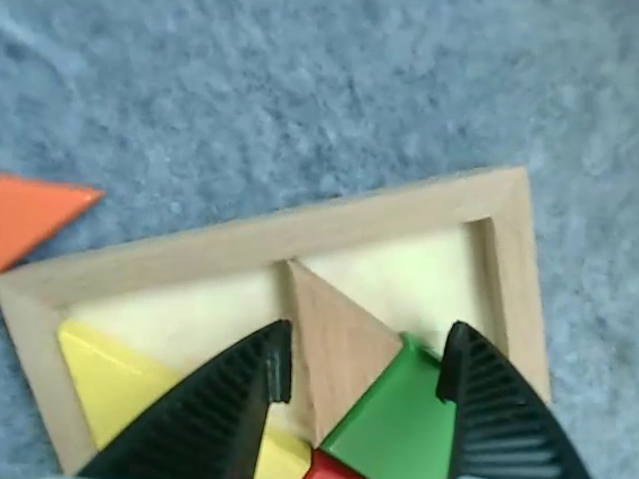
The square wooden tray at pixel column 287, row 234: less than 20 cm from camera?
Yes
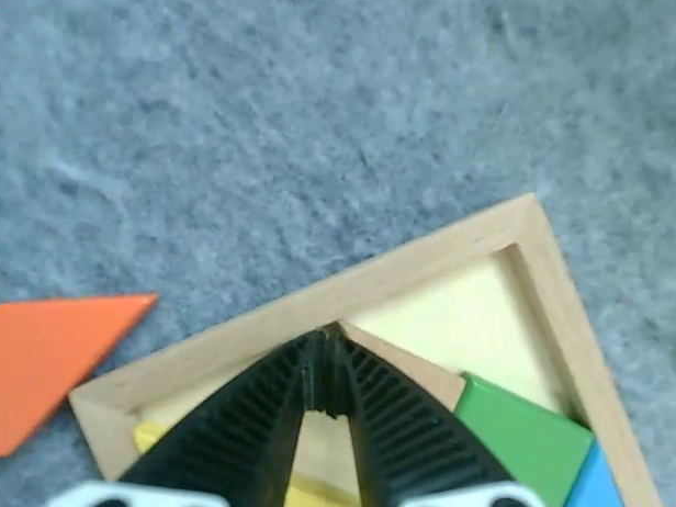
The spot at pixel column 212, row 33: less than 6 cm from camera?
No
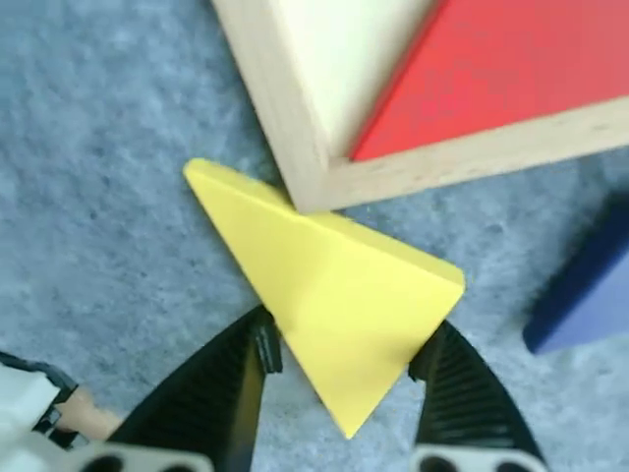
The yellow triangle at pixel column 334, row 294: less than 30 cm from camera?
Yes
